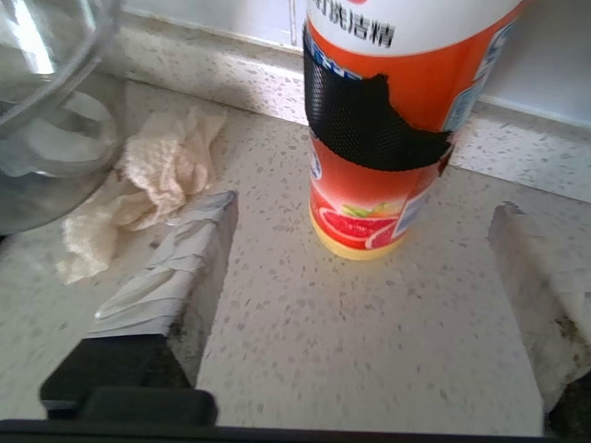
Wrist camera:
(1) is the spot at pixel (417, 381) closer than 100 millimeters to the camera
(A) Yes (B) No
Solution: (B)
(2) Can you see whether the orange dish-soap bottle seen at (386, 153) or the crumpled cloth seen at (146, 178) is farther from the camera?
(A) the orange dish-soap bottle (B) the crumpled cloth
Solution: (B)
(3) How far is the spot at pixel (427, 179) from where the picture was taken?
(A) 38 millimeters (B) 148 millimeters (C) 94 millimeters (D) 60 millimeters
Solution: (B)
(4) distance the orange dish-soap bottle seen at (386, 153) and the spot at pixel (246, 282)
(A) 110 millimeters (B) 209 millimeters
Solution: (A)
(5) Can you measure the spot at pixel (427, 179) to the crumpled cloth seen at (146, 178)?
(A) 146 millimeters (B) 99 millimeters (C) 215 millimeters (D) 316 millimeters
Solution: (A)
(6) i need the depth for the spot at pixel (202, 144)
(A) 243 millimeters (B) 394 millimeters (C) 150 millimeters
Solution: (A)
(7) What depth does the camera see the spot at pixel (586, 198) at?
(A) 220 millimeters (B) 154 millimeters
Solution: (A)
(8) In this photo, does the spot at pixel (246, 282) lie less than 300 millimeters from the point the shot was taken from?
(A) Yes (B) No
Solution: (A)
